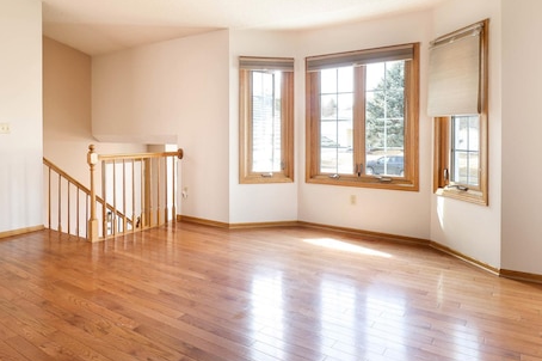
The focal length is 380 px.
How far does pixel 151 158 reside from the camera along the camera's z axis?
4.87 metres

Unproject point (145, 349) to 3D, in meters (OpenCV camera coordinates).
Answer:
(-0.69, 0.91, 2.07)

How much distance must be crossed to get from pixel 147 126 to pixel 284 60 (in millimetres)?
2386

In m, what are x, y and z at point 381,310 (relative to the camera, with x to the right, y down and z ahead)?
(0.73, 0.86, 2.67)

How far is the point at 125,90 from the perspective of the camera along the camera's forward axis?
5.95m

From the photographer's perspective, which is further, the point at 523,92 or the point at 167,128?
the point at 167,128

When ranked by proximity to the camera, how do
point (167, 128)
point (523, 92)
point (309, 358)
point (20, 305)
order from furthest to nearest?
point (167, 128), point (523, 92), point (20, 305), point (309, 358)

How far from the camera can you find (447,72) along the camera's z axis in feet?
12.0

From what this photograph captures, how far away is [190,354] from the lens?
2036 millimetres

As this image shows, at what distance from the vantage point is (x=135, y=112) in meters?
5.82

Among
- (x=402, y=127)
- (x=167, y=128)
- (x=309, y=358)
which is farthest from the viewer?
(x=167, y=128)

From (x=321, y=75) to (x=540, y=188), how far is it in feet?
8.38

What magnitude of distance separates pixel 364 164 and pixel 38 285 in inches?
138

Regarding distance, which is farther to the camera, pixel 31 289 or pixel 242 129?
pixel 242 129

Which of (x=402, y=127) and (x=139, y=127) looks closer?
(x=402, y=127)

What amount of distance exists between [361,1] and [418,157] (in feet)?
5.78

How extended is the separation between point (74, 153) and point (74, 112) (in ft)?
2.37

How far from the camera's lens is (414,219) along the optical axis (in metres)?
4.33

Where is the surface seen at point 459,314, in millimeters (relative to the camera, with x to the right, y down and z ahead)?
(1226, 872, 2639)

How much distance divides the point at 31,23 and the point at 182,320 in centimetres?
406

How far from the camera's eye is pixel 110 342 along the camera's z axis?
2.12 metres

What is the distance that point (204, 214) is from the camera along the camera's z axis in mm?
5075

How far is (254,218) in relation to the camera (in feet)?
16.1
